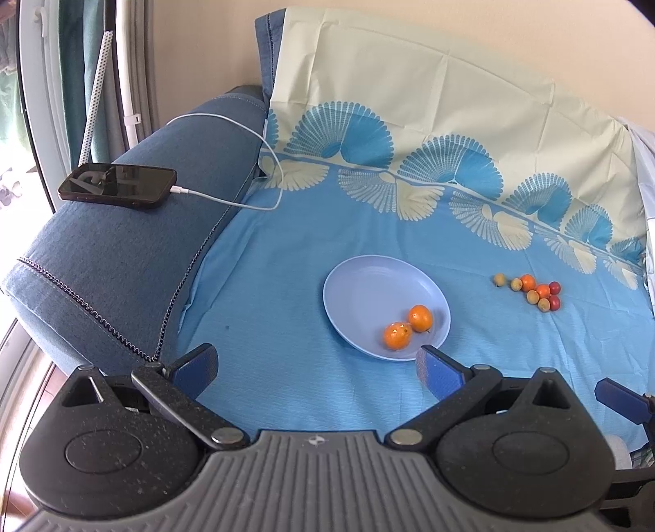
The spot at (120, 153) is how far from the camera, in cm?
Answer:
71.2 cm
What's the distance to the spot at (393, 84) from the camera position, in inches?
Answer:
23.0 in
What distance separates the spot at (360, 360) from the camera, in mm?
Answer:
377 mm
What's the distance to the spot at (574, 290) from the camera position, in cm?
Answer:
53.8 cm
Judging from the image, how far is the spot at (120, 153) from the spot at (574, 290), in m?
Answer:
1.278 m
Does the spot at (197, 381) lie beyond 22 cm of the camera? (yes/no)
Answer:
No
